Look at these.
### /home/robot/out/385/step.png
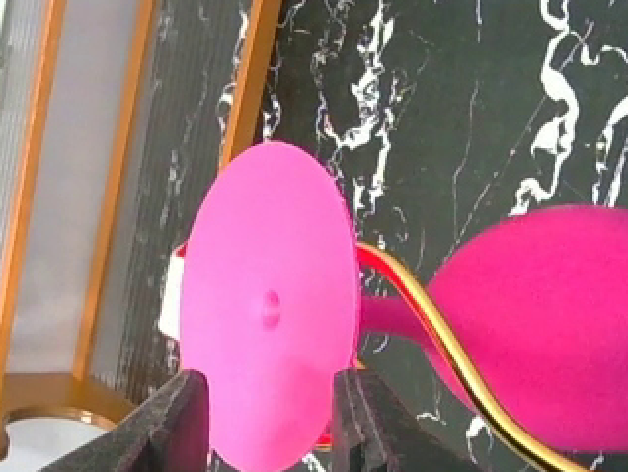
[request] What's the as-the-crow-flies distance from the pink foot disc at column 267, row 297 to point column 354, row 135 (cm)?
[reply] about 35.7 centimetres
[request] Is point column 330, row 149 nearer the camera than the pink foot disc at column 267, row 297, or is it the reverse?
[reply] the pink foot disc at column 267, row 297
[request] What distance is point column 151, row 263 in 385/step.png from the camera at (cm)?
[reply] about 67.6 centimetres
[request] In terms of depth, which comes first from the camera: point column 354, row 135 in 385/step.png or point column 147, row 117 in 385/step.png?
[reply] point column 354, row 135 in 385/step.png
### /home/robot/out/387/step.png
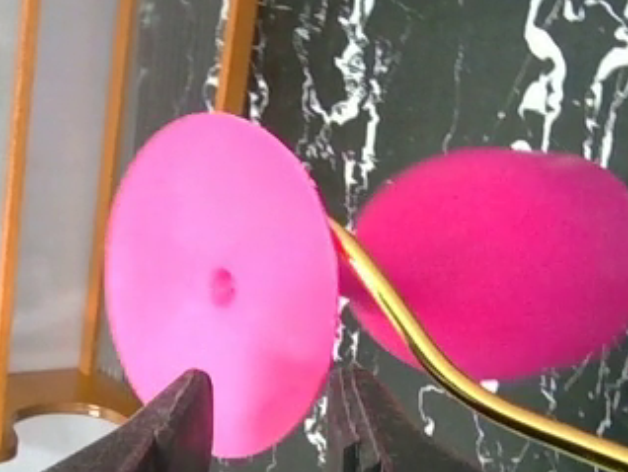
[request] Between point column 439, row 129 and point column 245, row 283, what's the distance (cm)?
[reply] about 31.3 centimetres
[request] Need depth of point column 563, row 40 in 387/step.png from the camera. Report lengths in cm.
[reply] about 40.0 centimetres
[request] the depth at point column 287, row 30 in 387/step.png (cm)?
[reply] about 54.9 centimetres
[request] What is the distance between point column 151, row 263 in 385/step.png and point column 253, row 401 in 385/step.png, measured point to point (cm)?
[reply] about 52.2 centimetres
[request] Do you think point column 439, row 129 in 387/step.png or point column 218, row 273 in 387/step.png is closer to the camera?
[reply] point column 218, row 273 in 387/step.png
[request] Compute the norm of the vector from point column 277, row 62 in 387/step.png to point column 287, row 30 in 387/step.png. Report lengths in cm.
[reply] about 2.2 centimetres
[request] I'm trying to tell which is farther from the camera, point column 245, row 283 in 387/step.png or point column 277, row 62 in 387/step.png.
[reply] point column 277, row 62 in 387/step.png
